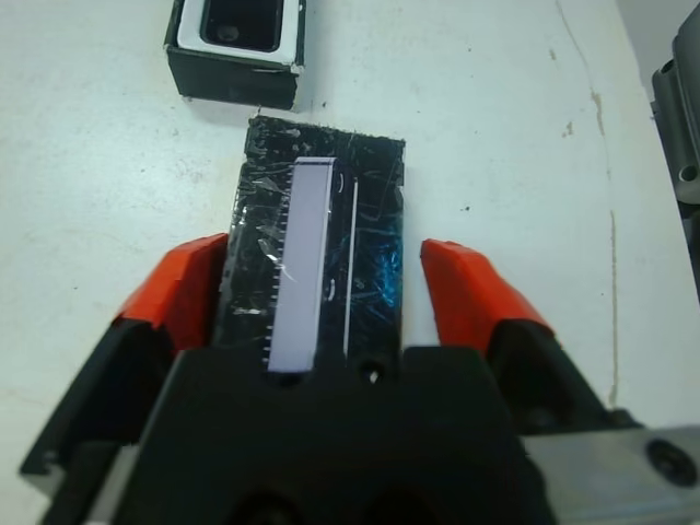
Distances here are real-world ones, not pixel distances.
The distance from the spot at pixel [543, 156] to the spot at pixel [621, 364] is 3.9 in.
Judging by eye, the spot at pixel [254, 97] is 5.4 in from the camera.
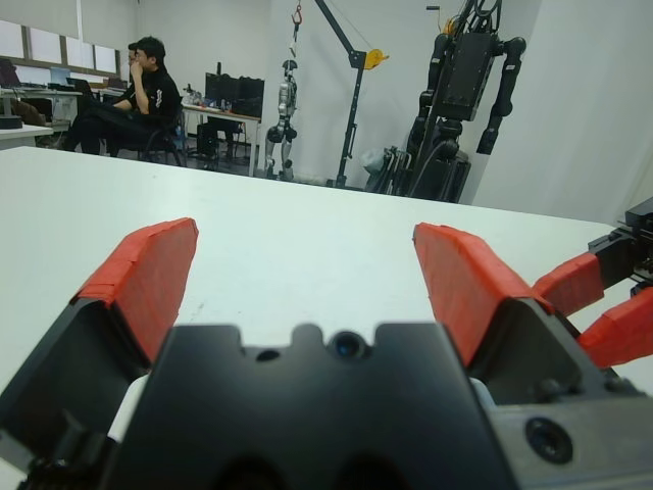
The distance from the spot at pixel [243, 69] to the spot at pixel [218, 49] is 13.0 in.
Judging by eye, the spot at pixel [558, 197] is 95.1 in from the camera.
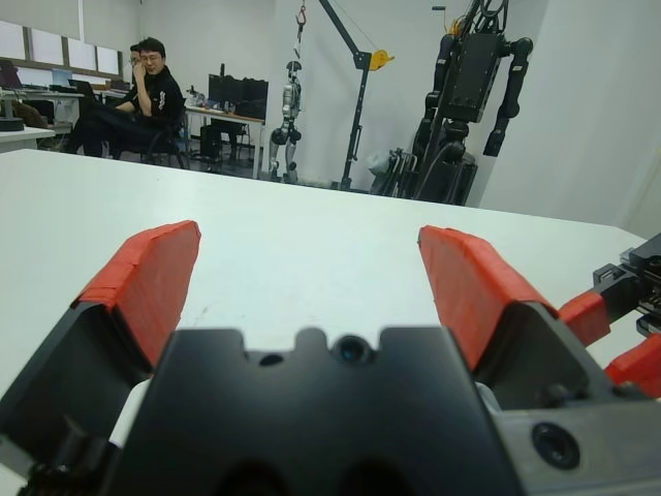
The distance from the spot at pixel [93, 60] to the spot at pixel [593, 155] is 199.0 in.
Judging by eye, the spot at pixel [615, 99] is 83.2 in from the camera.
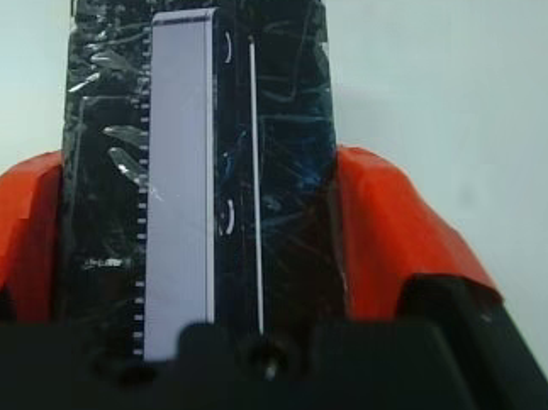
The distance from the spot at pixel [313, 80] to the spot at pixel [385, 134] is 2.7 in.
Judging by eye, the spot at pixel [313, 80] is 4.9 in from the camera.
